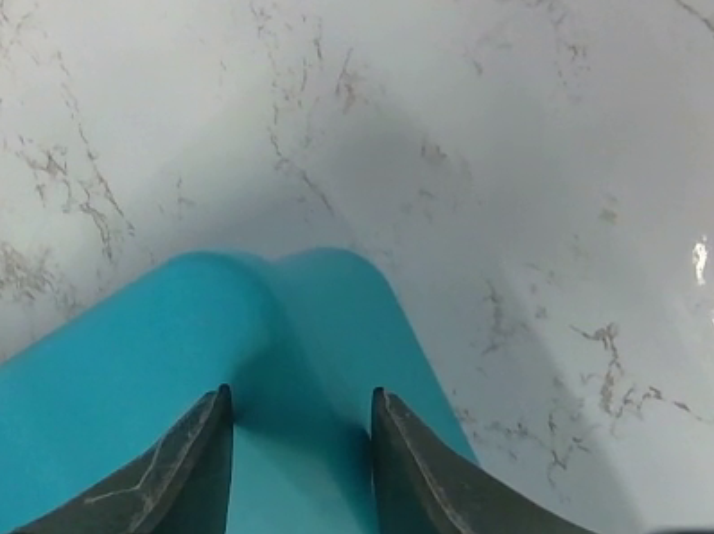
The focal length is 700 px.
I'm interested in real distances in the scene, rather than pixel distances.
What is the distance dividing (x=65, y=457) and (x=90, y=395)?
0.80 inches

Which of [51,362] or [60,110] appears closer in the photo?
[51,362]

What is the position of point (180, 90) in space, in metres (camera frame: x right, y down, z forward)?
(-0.055, -0.054, 0.216)

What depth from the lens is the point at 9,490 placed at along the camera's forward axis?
177 millimetres

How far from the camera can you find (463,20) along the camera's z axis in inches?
7.21

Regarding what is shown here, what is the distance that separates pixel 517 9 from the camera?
17.8 centimetres

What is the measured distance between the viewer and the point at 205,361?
148 mm

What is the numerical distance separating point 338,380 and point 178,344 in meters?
0.036

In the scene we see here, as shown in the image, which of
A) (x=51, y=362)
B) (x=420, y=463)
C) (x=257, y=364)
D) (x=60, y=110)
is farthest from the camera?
(x=60, y=110)

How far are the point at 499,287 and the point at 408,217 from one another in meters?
0.031

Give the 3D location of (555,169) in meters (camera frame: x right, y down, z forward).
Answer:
(0.049, -0.024, 0.181)

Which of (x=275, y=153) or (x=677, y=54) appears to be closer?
(x=677, y=54)

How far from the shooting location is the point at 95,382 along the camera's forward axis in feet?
0.529

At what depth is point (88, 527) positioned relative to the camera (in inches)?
3.01

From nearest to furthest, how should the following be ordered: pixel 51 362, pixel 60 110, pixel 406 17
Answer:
pixel 51 362
pixel 406 17
pixel 60 110

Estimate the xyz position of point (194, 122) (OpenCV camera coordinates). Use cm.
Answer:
(-5.0, -4.4, 21.6)

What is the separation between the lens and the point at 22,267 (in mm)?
253

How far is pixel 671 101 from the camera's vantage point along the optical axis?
169mm

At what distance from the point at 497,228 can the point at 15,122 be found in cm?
17.2

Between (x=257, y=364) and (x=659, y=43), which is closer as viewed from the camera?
(x=257, y=364)

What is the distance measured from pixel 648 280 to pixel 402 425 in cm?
8.7

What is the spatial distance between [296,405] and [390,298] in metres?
0.060

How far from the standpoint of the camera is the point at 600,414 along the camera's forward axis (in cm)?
18.5
